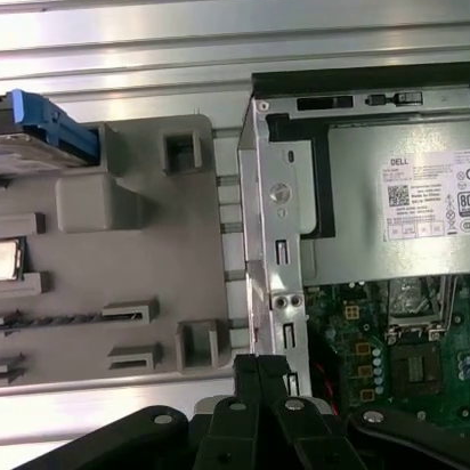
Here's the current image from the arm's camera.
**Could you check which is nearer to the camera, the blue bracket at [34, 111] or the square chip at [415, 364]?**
Of the blue bracket at [34, 111] and the square chip at [415, 364], the shallower in depth is the blue bracket.

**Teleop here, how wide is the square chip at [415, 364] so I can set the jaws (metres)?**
Measured across, the square chip at [415, 364] comes to 0.040m.

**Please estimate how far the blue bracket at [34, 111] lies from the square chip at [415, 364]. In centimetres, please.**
The vector from the blue bracket at [34, 111] to the square chip at [415, 364] has a length of 32.9cm.

